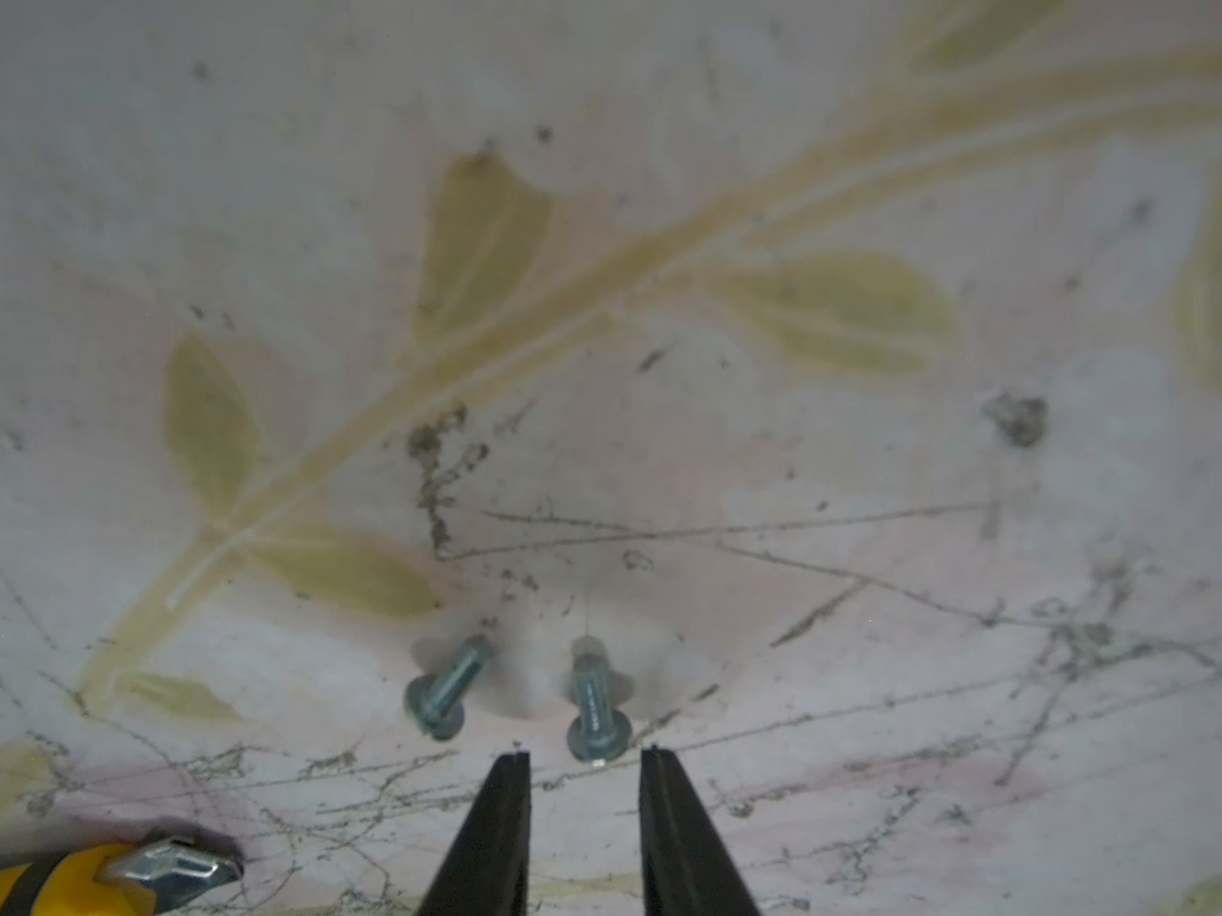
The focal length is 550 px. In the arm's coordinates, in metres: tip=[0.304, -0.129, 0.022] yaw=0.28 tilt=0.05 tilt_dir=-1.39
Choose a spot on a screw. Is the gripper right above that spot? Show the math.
Screw: at (598, 732)
Spot straight below the gripper: (587, 767)
Gap right in the image ~ 0.002 m
Gap up in the image ~ 0.009 m
Image right, in the arm's axes = (cos(yaw), sin(yaw)) = (cos(0.28), sin(0.28)) = (0.961, 0.276)
Image up, in the arm's axes = (-sin(yaw), cos(yaw)) = (-0.276, 0.961)
Move = gap right * image right + gap up * image up = 0.002 * (0.961, 0.276) + 0.009 * (-0.276, 0.961) = (-0.001, 0.009) m
Goal = tip + move = (0.304, -0.129) + (-0.001, 0.009) = (0.303, -0.120) m
Length of the move = sqrt((-0.001)**2 + 0.009**2) = 0.009 m
Lined up (within 0.02 m)? 0.009 < 0.02, so yes
